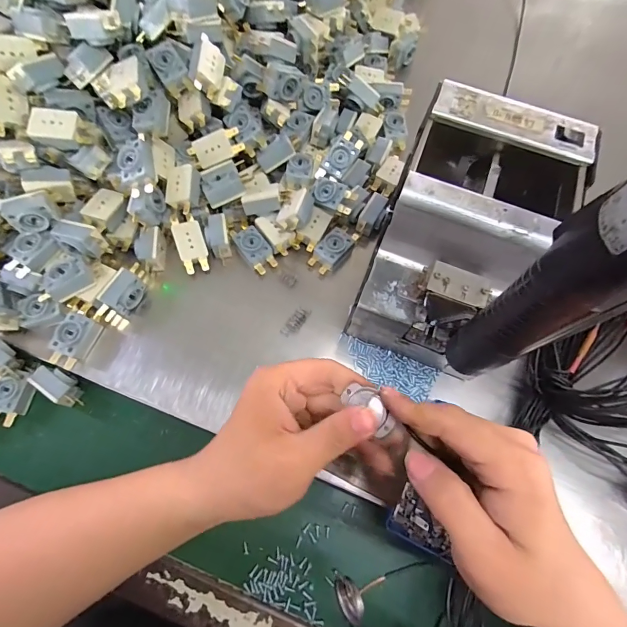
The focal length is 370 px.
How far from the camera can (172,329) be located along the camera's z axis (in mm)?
362

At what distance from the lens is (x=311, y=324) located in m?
0.37

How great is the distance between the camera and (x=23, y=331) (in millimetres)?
353

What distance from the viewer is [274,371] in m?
0.23

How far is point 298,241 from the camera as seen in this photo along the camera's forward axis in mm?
382

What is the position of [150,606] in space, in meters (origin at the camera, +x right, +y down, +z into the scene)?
(-0.130, 0.234, 0.298)

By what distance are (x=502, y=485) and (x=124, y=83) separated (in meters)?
0.41

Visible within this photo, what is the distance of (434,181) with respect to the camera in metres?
0.25

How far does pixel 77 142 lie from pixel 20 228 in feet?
0.30

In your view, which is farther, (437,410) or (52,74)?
(52,74)

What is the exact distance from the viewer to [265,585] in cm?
30.7

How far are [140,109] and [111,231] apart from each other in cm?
11.7

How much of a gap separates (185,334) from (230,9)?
33.1cm

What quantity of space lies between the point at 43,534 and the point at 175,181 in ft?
1.00

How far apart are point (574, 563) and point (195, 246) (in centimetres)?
36.1

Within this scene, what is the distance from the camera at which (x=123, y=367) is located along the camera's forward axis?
34.3 cm

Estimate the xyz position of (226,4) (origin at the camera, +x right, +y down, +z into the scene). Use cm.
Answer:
(-8.7, -30.9, 37.3)

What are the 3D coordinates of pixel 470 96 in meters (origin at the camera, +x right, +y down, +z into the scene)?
(0.119, -0.164, 0.282)

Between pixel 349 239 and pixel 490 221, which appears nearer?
pixel 490 221

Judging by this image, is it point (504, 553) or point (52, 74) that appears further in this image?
point (52, 74)

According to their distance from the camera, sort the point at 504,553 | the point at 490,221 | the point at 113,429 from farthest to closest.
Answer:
the point at 113,429 > the point at 490,221 > the point at 504,553

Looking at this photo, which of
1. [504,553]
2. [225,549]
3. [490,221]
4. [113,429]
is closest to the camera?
[504,553]

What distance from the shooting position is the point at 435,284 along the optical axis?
27.0 cm
